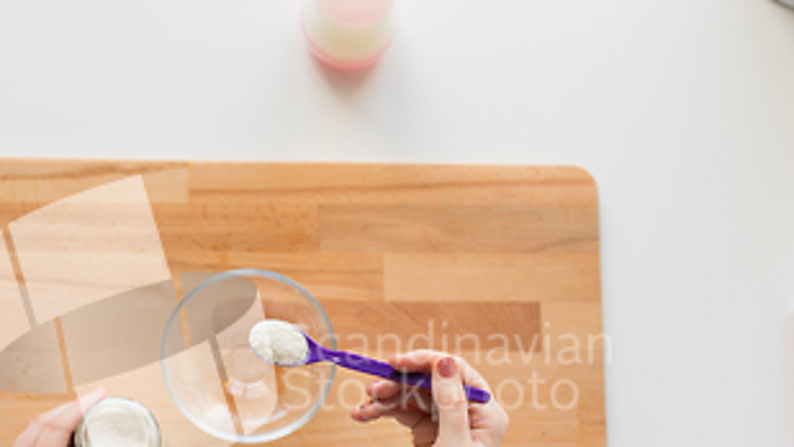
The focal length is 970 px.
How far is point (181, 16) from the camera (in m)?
0.598
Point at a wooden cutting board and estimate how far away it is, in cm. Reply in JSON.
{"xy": [368, 289], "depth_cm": 58.3}
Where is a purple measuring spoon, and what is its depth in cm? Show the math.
Position in the image: (371, 366)
Edge pixels: (253, 348), (492, 396)
Apparent span = √((492 - 253)² + (396 - 348)²) = 244 px
Real span ≈ 13.2 cm
Depth = focal length × real span / apparent span = 970 × 13.2 / 244 = 52.5 cm
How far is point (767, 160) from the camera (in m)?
0.612
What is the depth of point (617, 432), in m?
0.595
